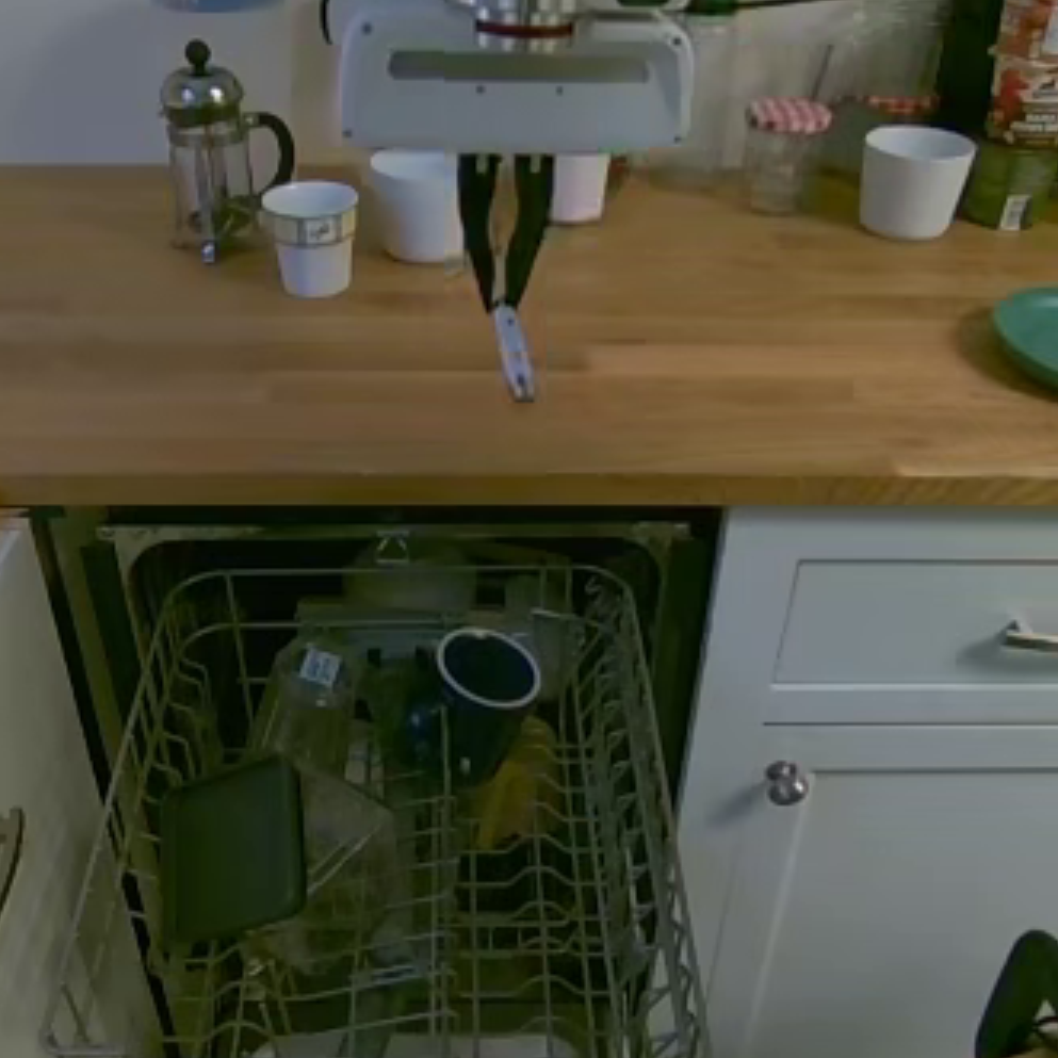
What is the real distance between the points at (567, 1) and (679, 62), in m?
0.08
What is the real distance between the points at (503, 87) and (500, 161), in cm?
4.2
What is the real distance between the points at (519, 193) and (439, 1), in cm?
11.4
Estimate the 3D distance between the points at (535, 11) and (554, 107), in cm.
6.2
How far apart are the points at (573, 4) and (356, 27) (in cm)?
11.5
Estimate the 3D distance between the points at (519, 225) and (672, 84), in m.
0.11
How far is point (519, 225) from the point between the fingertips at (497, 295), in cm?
5.0
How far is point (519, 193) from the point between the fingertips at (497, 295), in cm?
6.8
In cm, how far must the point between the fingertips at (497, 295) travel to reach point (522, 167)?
8.3
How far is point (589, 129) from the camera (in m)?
0.71
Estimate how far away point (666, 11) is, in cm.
67.1
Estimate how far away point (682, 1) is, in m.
0.67
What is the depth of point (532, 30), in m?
0.67
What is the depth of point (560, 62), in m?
0.69
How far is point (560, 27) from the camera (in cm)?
67.5
